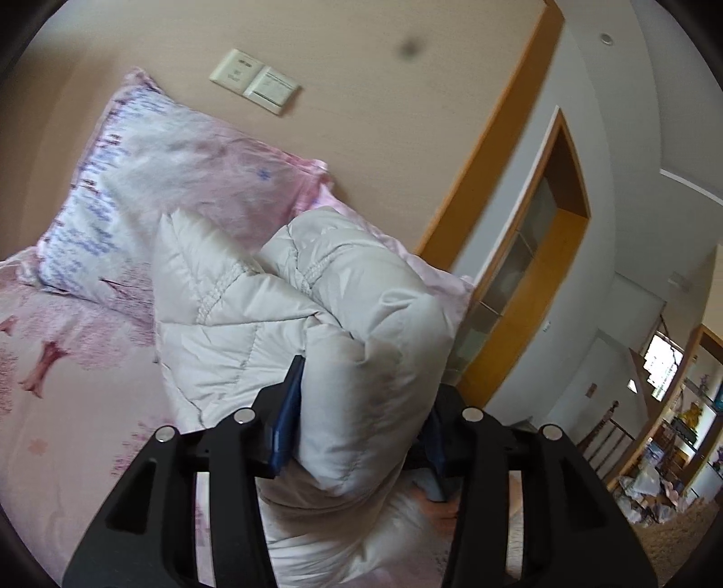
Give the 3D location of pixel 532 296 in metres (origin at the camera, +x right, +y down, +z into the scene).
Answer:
(1.239, 0.011, 1.727)

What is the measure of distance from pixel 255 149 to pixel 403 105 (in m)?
0.414

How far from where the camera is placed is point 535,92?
794 mm

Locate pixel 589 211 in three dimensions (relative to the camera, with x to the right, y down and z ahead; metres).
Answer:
(1.719, -0.626, 1.479)

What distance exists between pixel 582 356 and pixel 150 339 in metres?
5.194

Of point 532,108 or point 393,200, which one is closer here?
point 393,200

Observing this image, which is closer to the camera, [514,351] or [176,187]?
[176,187]

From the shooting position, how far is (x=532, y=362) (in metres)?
1.949

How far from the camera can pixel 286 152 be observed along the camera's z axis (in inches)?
20.97

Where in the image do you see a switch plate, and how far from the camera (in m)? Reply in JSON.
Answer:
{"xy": [253, 82], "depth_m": 0.422}

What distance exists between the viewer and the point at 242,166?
43.9 centimetres

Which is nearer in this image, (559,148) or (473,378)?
(559,148)

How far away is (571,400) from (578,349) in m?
1.200

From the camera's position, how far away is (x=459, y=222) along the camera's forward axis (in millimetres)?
872

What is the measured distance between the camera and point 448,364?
183.7 cm

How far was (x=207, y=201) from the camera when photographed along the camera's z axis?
1.341ft

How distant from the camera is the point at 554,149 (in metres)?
1.184

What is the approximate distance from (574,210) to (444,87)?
1.719 meters
